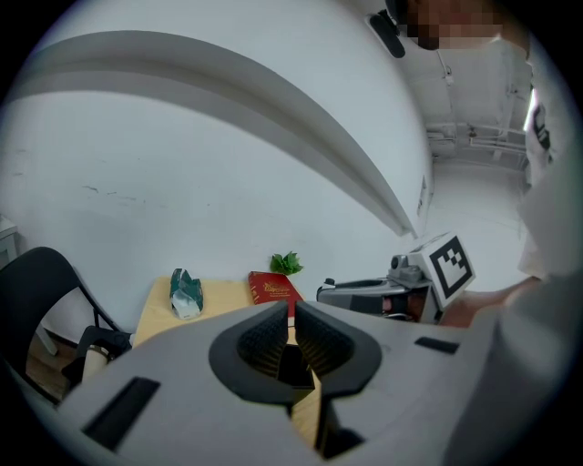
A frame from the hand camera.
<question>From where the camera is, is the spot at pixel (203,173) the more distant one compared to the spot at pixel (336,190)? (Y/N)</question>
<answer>N</answer>
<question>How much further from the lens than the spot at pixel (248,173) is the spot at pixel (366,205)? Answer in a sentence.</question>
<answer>The offset in depth of the spot at pixel (366,205) relative to the spot at pixel (248,173) is 19 inches.</answer>
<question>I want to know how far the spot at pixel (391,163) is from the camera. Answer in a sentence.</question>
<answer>From where the picture was taken, the spot at pixel (391,163) is about 29 inches away.</answer>
